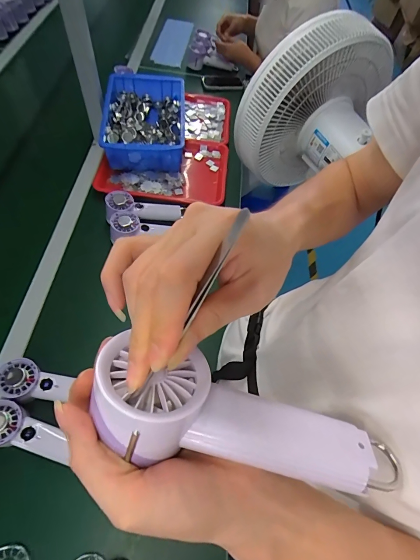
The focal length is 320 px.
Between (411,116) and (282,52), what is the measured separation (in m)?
0.371

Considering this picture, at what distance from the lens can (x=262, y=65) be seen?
22.09 inches

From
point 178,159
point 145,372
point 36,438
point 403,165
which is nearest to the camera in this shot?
point 145,372

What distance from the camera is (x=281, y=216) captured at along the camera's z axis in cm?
23.7

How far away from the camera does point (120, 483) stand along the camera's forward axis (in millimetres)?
157

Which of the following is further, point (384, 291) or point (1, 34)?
point (1, 34)

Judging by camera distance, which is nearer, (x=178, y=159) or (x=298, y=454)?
(x=298, y=454)

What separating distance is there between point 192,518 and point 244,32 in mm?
1582

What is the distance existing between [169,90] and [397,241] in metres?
0.931

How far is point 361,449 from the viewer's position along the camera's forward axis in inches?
7.58

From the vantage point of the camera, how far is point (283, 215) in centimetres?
24.0

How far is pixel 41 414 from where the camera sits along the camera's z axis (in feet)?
1.774

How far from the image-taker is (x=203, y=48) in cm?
119.4

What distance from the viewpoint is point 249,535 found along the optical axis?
17.4cm

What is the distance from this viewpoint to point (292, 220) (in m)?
0.240

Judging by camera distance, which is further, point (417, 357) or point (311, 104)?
point (311, 104)

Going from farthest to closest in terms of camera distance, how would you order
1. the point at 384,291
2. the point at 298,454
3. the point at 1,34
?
the point at 1,34, the point at 384,291, the point at 298,454

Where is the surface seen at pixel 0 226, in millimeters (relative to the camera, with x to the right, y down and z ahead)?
(-971, -248, 1471)

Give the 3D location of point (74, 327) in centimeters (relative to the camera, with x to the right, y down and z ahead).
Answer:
(-32.1, 11.1, 75.3)

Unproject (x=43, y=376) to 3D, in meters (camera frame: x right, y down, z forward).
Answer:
(-0.278, 0.162, 0.533)

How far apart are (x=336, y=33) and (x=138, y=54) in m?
0.920

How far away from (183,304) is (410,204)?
7.38 inches

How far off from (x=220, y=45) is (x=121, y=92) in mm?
527
